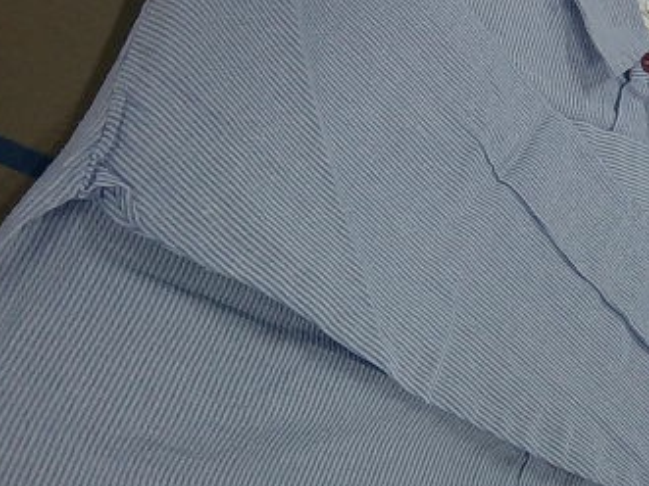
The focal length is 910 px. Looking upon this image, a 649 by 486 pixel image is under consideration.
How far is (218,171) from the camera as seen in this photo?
14.69 inches

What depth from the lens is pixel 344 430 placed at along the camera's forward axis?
0.389 m

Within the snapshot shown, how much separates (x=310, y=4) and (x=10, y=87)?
0.454ft

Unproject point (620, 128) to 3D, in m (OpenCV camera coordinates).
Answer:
(0.167, -0.065, 0.502)

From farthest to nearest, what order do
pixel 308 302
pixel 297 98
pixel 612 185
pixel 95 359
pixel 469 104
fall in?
pixel 612 185 > pixel 469 104 > pixel 297 98 > pixel 308 302 > pixel 95 359

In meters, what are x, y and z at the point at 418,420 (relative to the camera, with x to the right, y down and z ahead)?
(0.042, 0.080, 0.406)

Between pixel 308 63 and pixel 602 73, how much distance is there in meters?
0.188

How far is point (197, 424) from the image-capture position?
35.9cm

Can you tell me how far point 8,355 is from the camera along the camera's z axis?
1.107 ft

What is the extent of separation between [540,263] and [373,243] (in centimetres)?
10.0

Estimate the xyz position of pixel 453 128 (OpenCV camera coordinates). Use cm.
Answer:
(6.3, -5.6, 44.4)

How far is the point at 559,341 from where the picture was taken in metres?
0.449

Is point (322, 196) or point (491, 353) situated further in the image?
point (491, 353)

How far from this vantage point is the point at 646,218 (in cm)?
49.5

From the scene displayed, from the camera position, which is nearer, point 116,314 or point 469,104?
point 116,314

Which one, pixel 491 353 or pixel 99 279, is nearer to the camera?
pixel 99 279

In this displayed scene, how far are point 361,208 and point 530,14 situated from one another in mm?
166

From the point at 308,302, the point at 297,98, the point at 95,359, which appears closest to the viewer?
the point at 95,359

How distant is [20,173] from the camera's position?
353mm

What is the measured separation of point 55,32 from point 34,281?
9.9 cm

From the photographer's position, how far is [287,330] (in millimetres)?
387

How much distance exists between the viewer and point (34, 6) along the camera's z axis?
368 millimetres

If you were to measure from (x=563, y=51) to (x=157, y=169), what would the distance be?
0.820ft
